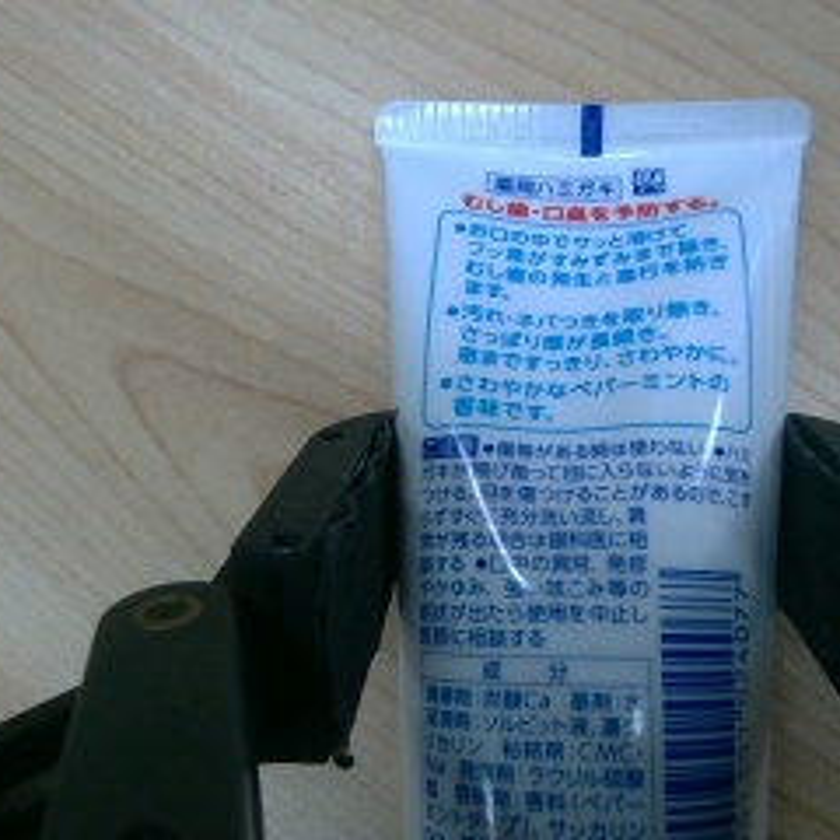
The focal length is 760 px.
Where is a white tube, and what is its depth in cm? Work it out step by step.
Location: (586, 460)
Opposite edges: (404, 469), (778, 469)
Size in pixels = 778 − 404 = 374 px
Actual size ≈ 4.1 cm
Distance = focal length × actual size / size in pixels = 760 × 4.1 / 374 = 8.3 cm
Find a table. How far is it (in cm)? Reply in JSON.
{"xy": [43, 264], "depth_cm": 11.7}
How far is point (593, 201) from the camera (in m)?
0.105
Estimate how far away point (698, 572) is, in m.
0.087
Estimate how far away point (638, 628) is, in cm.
8.4
